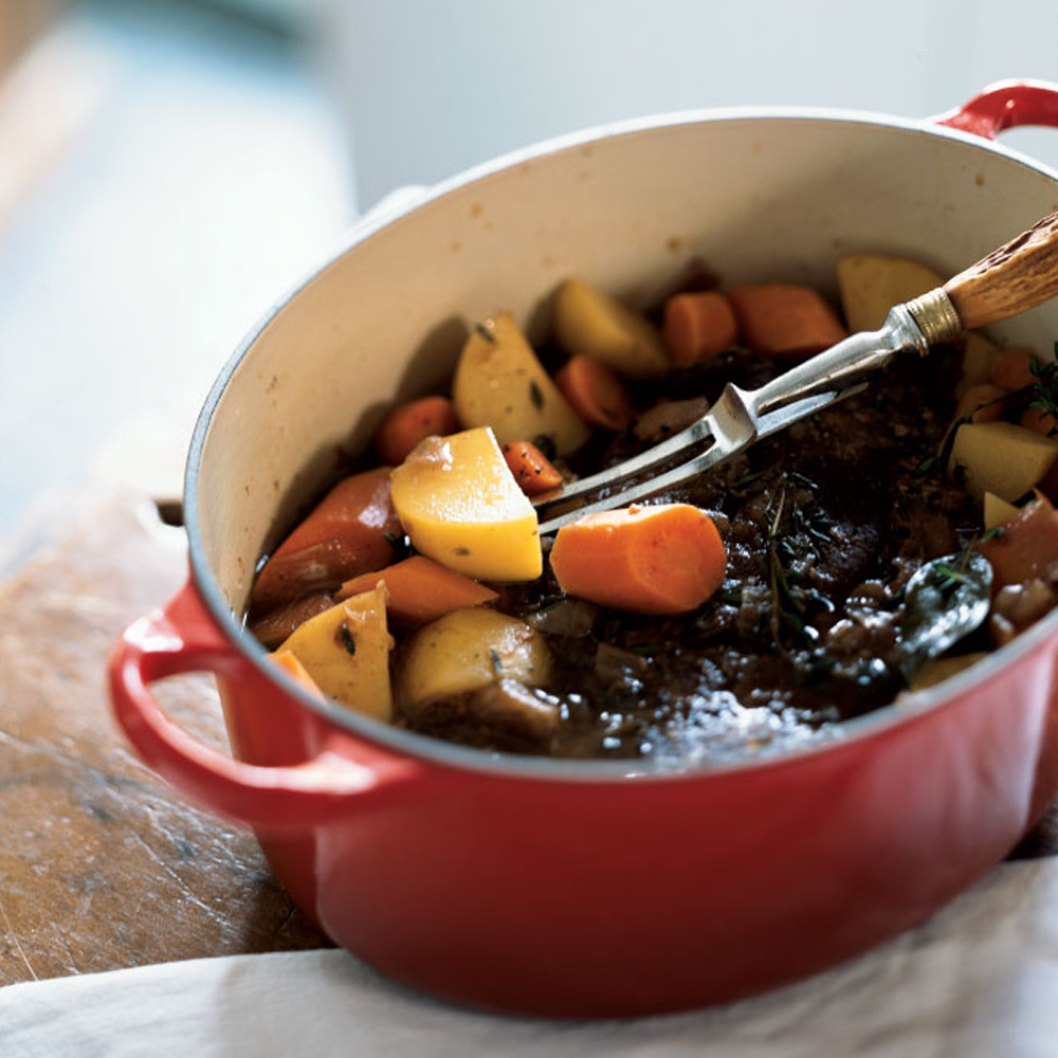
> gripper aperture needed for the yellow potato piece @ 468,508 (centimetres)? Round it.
3 centimetres
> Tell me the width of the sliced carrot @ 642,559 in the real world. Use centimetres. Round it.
3 centimetres
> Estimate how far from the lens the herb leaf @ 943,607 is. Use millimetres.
576 millimetres
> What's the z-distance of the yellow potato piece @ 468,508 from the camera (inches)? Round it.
25 inches
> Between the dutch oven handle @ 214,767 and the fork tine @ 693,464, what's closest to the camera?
The dutch oven handle
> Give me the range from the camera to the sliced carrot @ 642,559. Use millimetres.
601 millimetres
